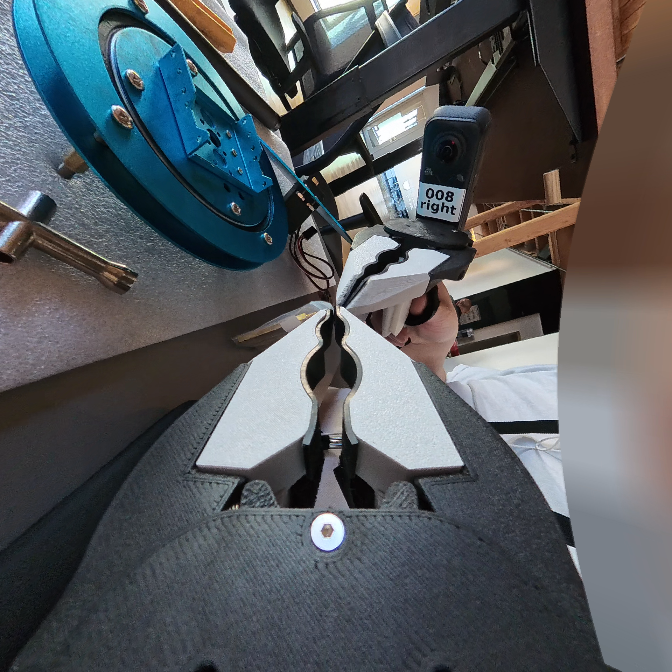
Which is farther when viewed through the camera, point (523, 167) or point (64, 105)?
point (523, 167)

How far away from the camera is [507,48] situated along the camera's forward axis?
596 millimetres

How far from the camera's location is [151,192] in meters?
0.094

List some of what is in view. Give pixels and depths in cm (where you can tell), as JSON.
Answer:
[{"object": "grey foam mat", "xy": [127, 320], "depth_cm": 10.6}, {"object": "steel cross wrench", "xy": [62, 242], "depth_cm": 8.7}, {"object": "brass standoff", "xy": [72, 165], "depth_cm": 9.7}, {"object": "blue round plate", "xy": [91, 152], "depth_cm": 8.9}, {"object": "blue metal bracket", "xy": [203, 123]}]

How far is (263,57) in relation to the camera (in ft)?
4.350

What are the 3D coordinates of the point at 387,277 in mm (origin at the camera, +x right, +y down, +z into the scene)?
(31, -36, 171)

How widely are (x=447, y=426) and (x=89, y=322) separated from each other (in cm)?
11.8

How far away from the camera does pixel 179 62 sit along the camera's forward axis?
0.109 meters

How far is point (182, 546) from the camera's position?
4.8cm

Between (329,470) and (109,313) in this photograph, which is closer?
(109,313)

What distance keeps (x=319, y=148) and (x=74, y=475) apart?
1120mm

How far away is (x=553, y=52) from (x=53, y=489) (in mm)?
807

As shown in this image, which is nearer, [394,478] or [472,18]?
[394,478]

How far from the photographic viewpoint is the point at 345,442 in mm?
80

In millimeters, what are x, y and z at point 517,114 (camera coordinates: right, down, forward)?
(475, -579, 736)

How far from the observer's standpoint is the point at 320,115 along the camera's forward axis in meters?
0.625

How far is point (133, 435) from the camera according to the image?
3.93 inches

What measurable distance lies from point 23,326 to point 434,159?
25.6 centimetres
